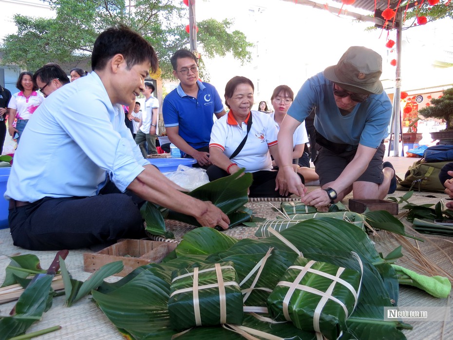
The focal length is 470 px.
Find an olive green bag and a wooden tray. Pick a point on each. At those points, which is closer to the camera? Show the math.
Olive green bag: at (423, 177), depth ~ 303.4 cm
Wooden tray: at (128, 254), depth ~ 167.6 cm
Comparison: 167.6 < 303.4
Closer: wooden tray
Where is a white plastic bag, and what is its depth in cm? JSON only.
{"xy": [188, 177], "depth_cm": 230.1}
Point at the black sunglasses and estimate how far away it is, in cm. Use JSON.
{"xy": [350, 95], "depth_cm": 204.5}
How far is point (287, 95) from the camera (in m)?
3.201
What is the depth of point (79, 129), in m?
1.670
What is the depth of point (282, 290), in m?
1.073
